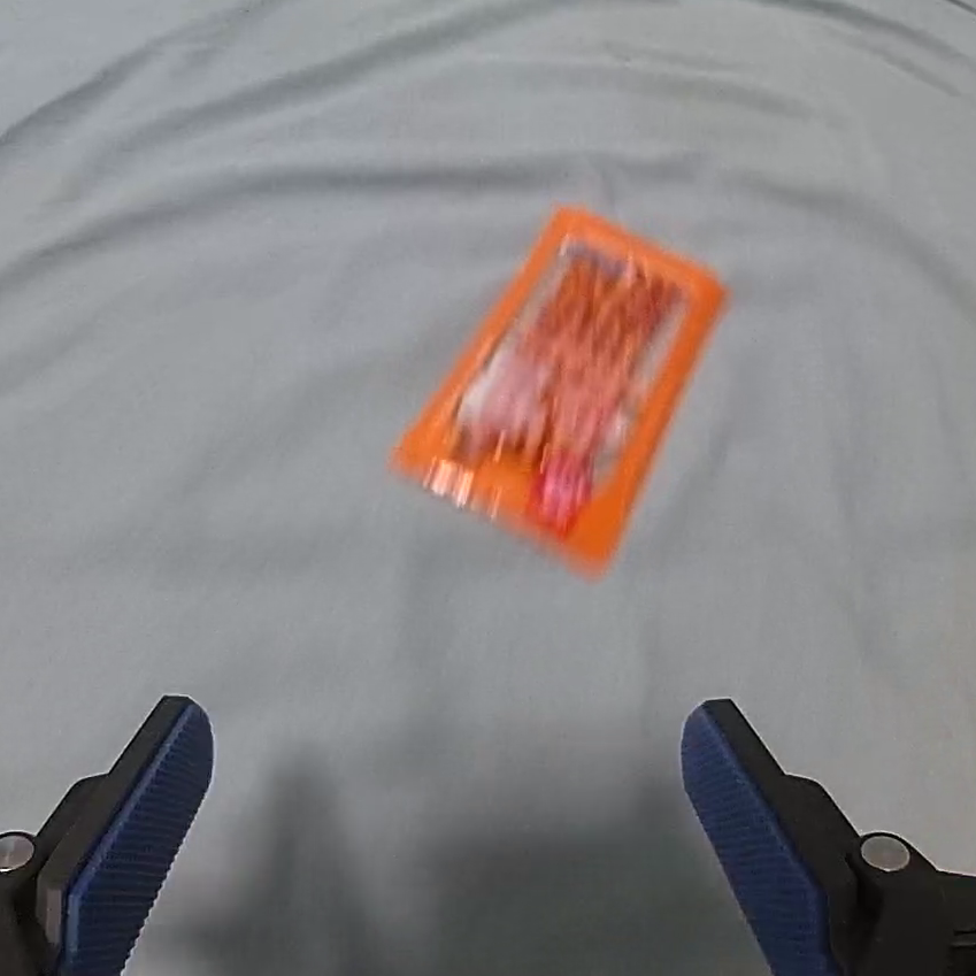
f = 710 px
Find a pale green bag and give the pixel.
This photo doesn't show any pale green bag.
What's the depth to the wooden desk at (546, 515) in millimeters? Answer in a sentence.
The camera can't see the wooden desk from here.
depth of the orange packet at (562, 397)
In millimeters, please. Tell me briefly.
About 203 millimetres from the camera.
